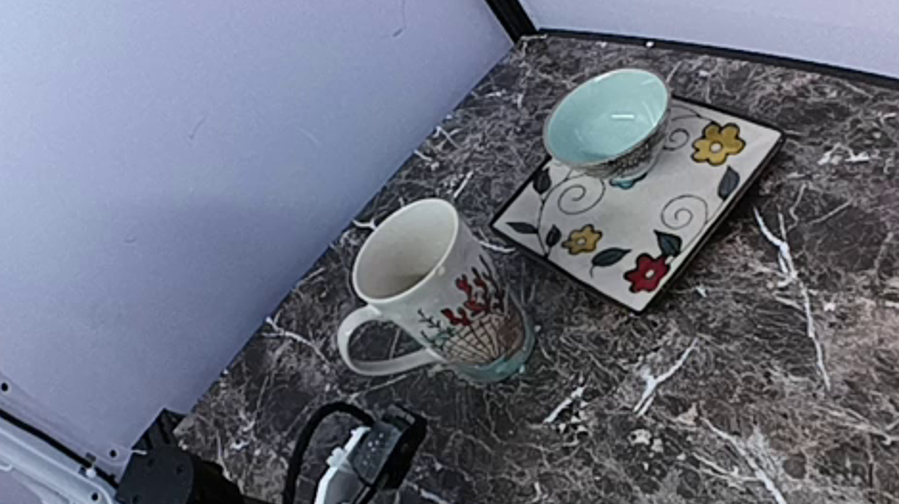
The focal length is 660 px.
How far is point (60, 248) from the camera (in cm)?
65.9
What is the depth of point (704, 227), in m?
0.487
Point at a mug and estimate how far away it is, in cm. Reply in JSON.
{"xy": [455, 299], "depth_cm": 45.4}
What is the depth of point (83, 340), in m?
0.706
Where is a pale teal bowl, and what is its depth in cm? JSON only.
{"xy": [604, 129], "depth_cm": 57.8}
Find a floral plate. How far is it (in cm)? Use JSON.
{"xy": [622, 238], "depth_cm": 53.8}
